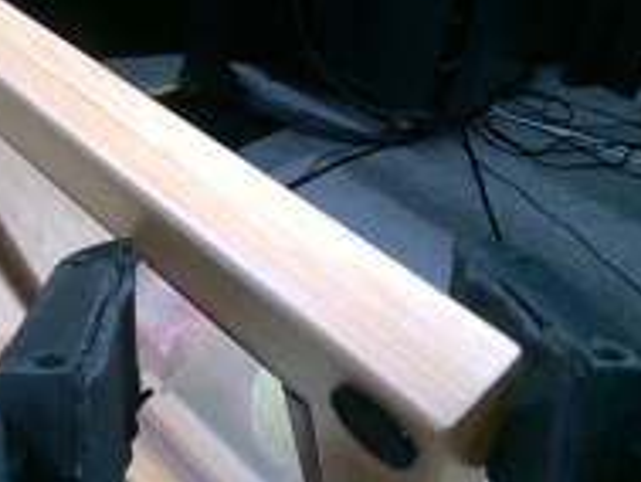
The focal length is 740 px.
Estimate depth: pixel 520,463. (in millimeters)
83
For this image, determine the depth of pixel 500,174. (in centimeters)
181.4
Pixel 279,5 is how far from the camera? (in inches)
64.7
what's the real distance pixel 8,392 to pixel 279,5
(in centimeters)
166.7
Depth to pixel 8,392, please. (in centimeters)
6.8
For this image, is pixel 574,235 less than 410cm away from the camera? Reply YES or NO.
YES.
